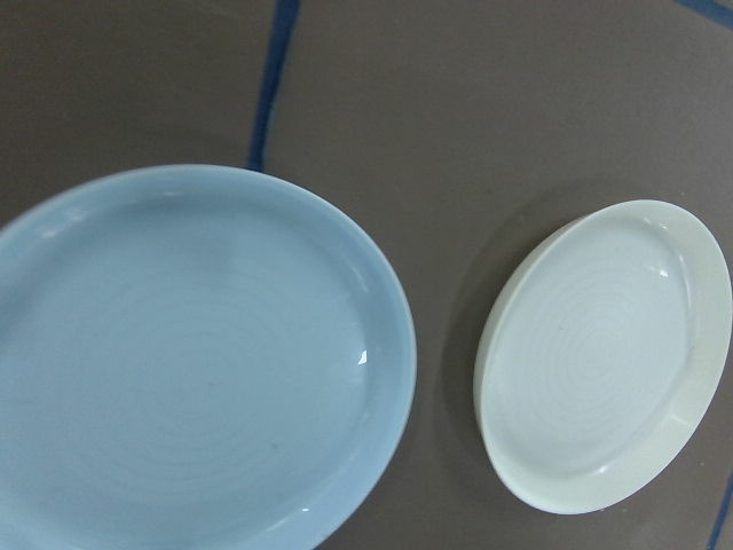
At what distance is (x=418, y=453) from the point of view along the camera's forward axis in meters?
0.28

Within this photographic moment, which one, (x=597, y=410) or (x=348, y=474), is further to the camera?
(x=597, y=410)

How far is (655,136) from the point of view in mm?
303

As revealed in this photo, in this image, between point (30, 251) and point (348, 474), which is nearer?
point (30, 251)

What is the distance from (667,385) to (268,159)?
0.29 metres

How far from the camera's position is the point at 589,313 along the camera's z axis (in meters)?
0.31

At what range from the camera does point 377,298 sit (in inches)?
9.75

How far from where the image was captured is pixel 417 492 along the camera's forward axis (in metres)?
0.29

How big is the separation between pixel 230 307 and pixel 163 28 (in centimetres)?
10.9

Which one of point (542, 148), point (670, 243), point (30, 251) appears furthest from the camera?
point (670, 243)

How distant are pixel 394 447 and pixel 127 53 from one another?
0.675 feet

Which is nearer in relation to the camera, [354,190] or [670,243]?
[354,190]

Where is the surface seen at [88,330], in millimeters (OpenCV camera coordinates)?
(-106, 17, 206)

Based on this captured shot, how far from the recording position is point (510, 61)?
25.8 centimetres

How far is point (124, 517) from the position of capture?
0.737ft

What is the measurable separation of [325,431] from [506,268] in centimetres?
12.3

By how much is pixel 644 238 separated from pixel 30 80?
12.10 inches

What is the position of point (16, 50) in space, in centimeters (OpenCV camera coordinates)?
(-11.9, -8.0, 18.4)

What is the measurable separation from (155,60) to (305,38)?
5.9 cm

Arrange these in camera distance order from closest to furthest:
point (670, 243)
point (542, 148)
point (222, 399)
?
point (222, 399), point (542, 148), point (670, 243)

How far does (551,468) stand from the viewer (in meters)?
0.32

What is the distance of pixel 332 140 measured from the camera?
0.761 ft

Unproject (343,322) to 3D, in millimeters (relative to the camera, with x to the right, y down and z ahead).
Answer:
(-10, 17, 246)
